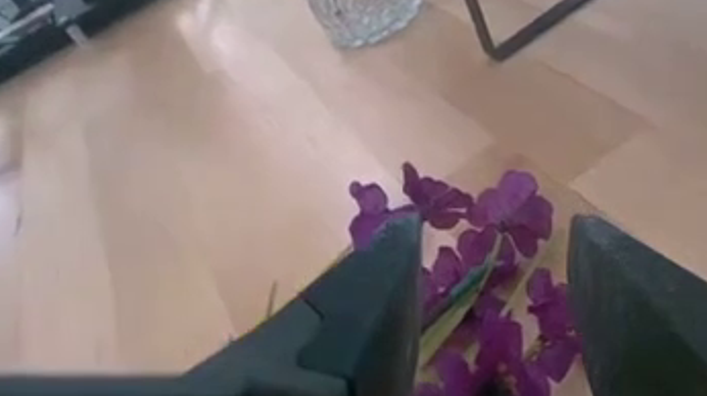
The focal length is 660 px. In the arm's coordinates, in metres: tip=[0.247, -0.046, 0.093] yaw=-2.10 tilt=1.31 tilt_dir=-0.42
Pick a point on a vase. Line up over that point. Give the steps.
Vase: pixel (364, 1)
Going straight down, the gripper lands: below the image
Error right in the image ≈ -0.083 m
Error up in the image ≈ 0.301 m
Image right, in the arm's axes = (cos(yaw), sin(yaw)) = (cos(-2.10), sin(-2.10)) = (-0.505, -0.863)
Image up, in the arm's axes = (-sin(yaw), cos(yaw)) = (0.863, -0.505)
Move = error right × image right + error up × image up = -0.083 × (-0.505, -0.863) + 0.301 × (0.863, -0.505) = (0.302, -0.080) m
Target = tip + move = (0.247, -0.046) + (0.302, -0.080) = (0.549, -0.126) m
Length of the move = √(0.302² + (-0.080)²) = 0.312 m
Lined up to begin with (within 0.02 m)? 0.312 ≥ 0.02, so no
